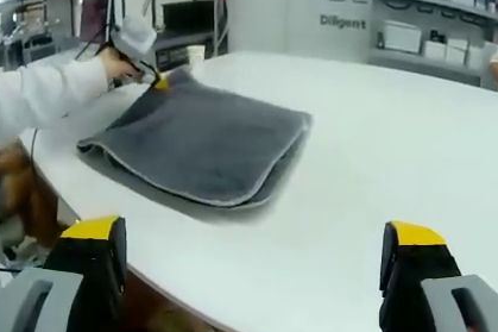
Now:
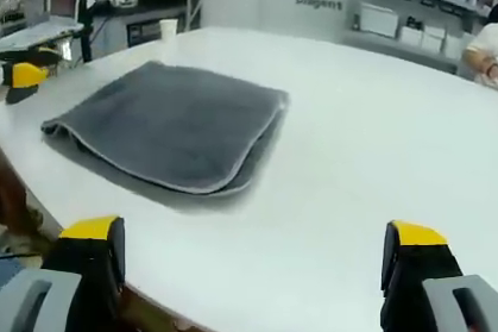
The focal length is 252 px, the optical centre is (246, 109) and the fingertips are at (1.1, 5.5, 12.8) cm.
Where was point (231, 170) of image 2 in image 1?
[253, 186]
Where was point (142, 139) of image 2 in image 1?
[170, 157]
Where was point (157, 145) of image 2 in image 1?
[184, 163]
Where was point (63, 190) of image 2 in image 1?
[95, 203]
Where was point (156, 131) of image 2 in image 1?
[184, 150]
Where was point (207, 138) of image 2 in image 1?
[232, 157]
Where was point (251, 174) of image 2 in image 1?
[273, 190]
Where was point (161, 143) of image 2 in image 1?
[188, 161]
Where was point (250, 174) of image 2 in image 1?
[272, 190]
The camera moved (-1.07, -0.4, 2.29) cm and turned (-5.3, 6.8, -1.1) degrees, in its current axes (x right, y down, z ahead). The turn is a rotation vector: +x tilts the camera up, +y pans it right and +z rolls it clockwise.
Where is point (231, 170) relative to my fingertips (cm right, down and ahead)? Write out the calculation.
Match in image 1: (253, 186)
Lens distortion: small
Without the rotation = (253, 186) rotated by (5.3, -6.8, 1.1) degrees = (222, 161)
Disparity in x = 222 - 231 = -9 px, too small to triangulate
Depth by eye ≈ 27.6 cm
Right of the camera ≈ -1.7 cm
Down from the camera ≈ 6.9 cm
From the fingertips = (right, down, depth) - fingertips = (-1.7, 6.9, 27.6) - (1.1, 5.5, 12.8) = (-2.8, 1.4, 14.8) cm
If I closed now, would that point be between the fingertips? no
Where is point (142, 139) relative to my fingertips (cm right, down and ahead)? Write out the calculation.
Match in image 1: (170, 157)
Lens distortion: small
Without the rotation = (170, 157) rotated by (5.3, -6.8, 1.1) degrees = (137, 133)
Disparity in y = 133 - 139 = -6 px, too small to triangulate
Depth by eye ≈ 31.6 cm
Right of the camera ≈ -14.0 cm
Down from the camera ≈ 4.1 cm
From the fingertips = (right, down, depth) - fingertips = (-14.0, 4.1, 31.6) - (1.1, 5.5, 12.8) = (-15.1, -1.4, 18.8) cm
If I closed now, would that point be between the fingertips? no
